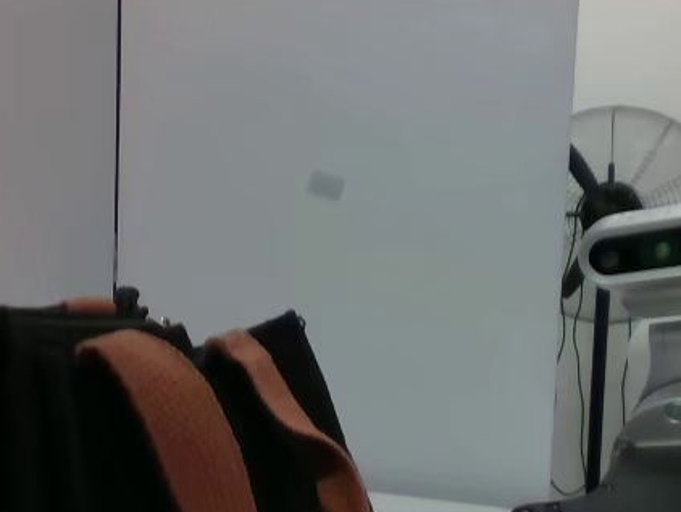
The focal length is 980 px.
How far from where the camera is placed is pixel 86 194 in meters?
0.859

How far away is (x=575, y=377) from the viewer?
2.015 meters

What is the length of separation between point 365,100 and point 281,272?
164mm

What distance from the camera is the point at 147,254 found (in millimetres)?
899

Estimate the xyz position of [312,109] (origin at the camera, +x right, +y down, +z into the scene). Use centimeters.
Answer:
(-2.4, -12.5, 84.3)

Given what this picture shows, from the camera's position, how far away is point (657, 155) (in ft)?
6.407

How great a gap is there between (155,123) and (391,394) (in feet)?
1.049

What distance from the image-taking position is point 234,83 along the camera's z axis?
2.831 ft

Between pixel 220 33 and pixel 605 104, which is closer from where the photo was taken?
pixel 220 33

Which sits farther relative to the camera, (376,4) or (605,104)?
(605,104)

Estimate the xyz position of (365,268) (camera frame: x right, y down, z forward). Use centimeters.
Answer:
(2.1, 1.1, 84.0)

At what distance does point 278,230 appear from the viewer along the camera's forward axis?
2.827 ft

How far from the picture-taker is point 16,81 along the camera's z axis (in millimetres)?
760

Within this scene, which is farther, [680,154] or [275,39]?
[680,154]

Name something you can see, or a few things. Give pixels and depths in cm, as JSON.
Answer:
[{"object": "standing fan", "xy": [639, 159], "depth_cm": 195.9}]

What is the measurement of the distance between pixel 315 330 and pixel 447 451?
154 mm

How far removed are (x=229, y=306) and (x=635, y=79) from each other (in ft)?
4.354

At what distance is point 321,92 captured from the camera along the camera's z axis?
0.840m
